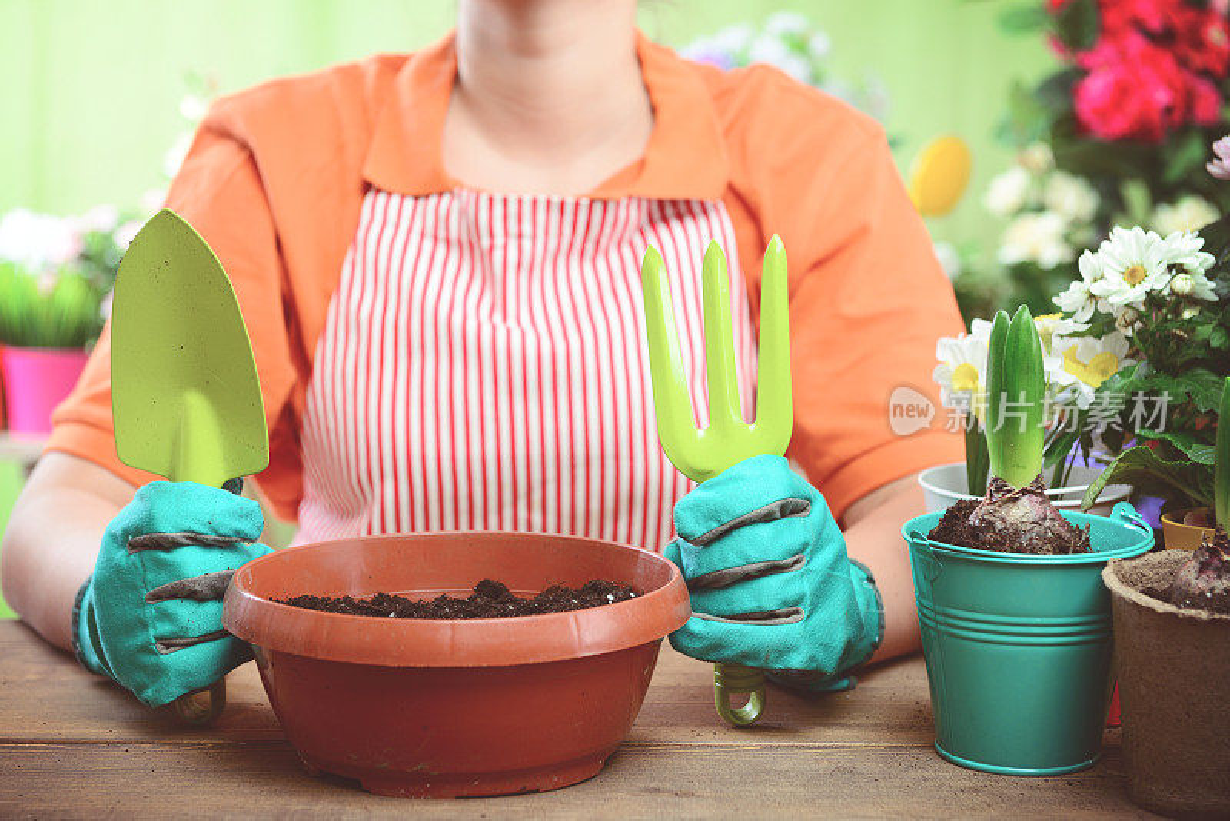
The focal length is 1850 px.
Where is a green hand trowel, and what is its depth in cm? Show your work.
Position in the image: (185, 375)
Endpoints: (166, 209), (217, 712)
Apparent size = √((217 - 166)² + (712 - 209)²) = 506 px
Physical size ≈ 26.4 cm
Depth = focal length · physical size / apparent size = 1850 · 26.4 / 506 = 96.5 cm
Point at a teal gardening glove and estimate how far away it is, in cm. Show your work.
Position in the image: (774, 578)
Endpoints: (706, 483), (847, 686)
Apparent size = √((847 - 706)² + (686 - 483)²) = 247 px
Physical size ≈ 12.8 cm
Depth = focal length · physical size / apparent size = 1850 · 12.8 / 247 = 95.9 cm
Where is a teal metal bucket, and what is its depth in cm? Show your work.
Position in the image: (1018, 644)
Endpoints: (1003, 774), (1064, 512)
Apparent size = √((1064 - 1003)² + (774 - 512)²) = 269 px
Physical size ≈ 13.3 cm
Depth = focal length · physical size / apparent size = 1850 · 13.3 / 269 = 91.5 cm
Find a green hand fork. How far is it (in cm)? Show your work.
Position in the image: (724, 400)
Endpoints: (715, 243), (738, 723)
Apparent size = √((738 - 715)² + (723 - 243)²) = 481 px
Physical size ≈ 24.8 cm
Depth = focal length · physical size / apparent size = 1850 · 24.8 / 481 = 95.4 cm
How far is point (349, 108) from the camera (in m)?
1.45
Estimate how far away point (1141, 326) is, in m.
1.00
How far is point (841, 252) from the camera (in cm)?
138.2
